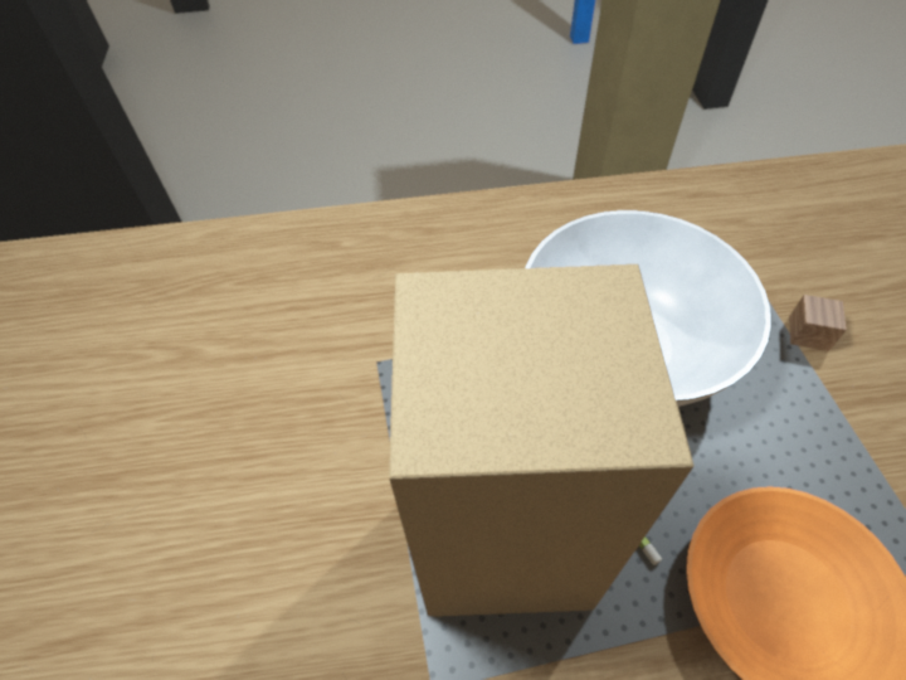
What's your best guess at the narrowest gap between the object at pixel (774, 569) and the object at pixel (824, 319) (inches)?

6.0 inches

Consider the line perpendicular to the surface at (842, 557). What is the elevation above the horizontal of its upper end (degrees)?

55 degrees

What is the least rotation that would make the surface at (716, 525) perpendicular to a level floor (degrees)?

50 degrees

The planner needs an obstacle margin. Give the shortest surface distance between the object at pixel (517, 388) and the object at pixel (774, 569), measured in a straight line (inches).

2.3 inches

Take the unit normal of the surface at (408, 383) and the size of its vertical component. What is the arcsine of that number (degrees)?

90 degrees

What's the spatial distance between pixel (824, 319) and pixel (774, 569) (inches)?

8.5 inches

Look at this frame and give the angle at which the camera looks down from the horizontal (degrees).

55 degrees

